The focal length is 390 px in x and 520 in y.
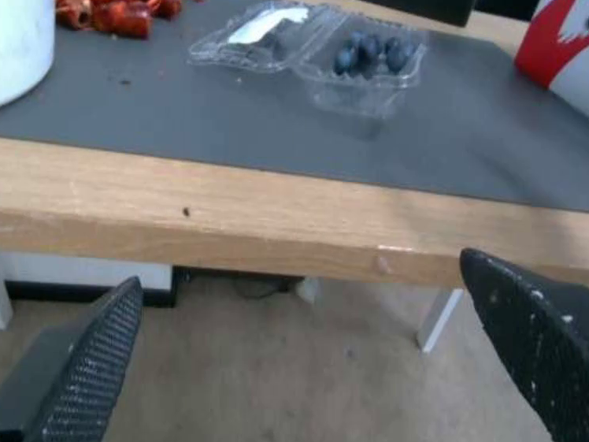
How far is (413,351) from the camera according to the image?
123.4cm

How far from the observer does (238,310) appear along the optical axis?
1176mm

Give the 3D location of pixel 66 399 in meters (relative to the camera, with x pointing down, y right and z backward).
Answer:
(0.028, -0.047, -0.075)

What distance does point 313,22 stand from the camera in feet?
1.362

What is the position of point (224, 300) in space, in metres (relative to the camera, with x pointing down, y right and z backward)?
(0.189, -0.219, -1.187)

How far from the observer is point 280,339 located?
3.744 ft

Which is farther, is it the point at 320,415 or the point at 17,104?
the point at 320,415

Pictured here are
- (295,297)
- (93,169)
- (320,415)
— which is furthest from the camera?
(295,297)

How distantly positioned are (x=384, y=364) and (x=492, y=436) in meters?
0.324

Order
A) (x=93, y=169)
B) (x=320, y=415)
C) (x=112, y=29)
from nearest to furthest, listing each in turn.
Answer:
(x=93, y=169) < (x=112, y=29) < (x=320, y=415)

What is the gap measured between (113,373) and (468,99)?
1.463ft

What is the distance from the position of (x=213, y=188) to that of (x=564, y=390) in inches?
7.58

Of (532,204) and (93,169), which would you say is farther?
(532,204)

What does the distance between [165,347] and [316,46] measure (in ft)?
2.732

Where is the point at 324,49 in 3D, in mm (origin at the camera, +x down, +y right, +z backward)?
(-136, 32, -417)

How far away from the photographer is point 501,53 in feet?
2.079

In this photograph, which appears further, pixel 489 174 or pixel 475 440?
pixel 475 440

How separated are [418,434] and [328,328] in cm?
33.6

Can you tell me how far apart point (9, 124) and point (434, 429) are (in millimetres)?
1118

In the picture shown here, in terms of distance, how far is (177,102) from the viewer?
29.9cm

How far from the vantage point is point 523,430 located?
1145 mm

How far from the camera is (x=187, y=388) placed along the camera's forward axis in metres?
0.968

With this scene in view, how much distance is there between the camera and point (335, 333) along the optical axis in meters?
1.204
